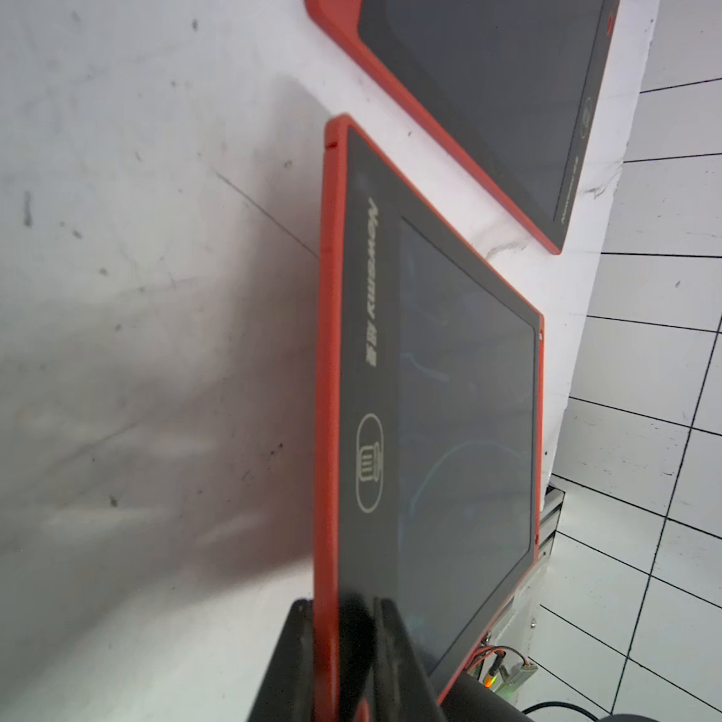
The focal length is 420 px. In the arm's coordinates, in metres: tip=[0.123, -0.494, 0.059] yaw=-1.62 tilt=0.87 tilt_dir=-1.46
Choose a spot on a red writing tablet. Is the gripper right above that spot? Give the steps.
Red writing tablet: pixel (465, 392)
Going straight down, the gripper lands at: (234, 541)
Offset right in the image ≈ 0.079 m
Offset up in the image ≈ 0.025 m
Image right, in the arm's axes = (cos(yaw), sin(yaw)) = (cos(-1.62), sin(-1.62)) = (-0.049, -0.999)
Image up, in the arm's axes = (-sin(yaw), cos(yaw)) = (0.999, -0.049)
Move = offset right × image right + offset up × image up = 0.079 × (-0.049, -0.999) + 0.025 × (0.999, -0.049) = (0.021, -0.080) m
Goal = tip + move = (0.123, -0.494) + (0.021, -0.080) = (0.144, -0.574) m
Distance to move = √(0.021² + (-0.080)²) = 0.083 m
Lined up (within 0.02 m)? 0.083 ≥ 0.02, so no
